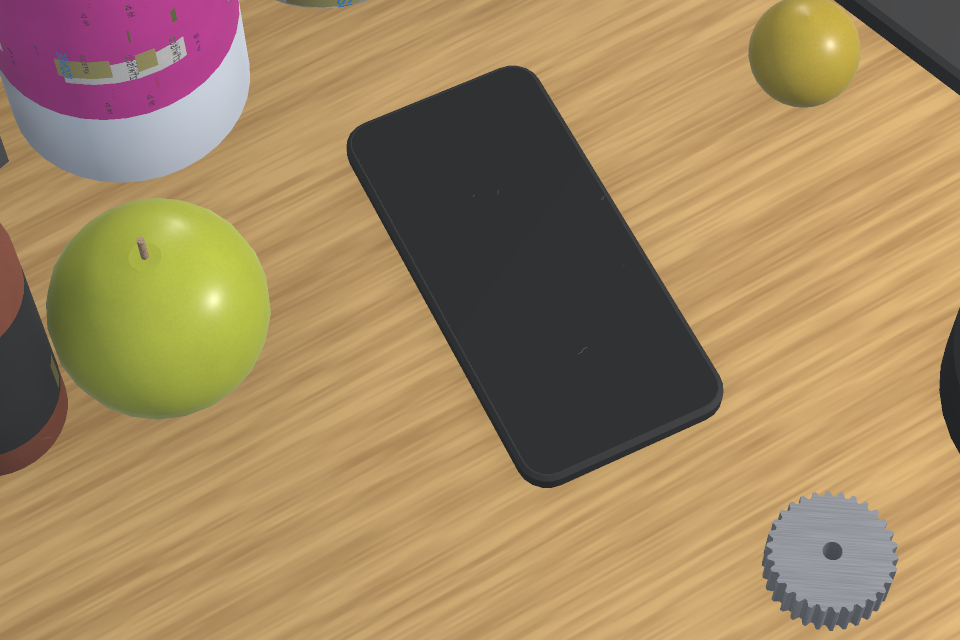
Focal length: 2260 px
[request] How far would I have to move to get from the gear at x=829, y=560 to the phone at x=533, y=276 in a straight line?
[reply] 5.6 inches.
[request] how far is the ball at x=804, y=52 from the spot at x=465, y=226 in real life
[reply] 5.2 inches.
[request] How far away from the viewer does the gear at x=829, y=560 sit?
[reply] 28.2 inches.
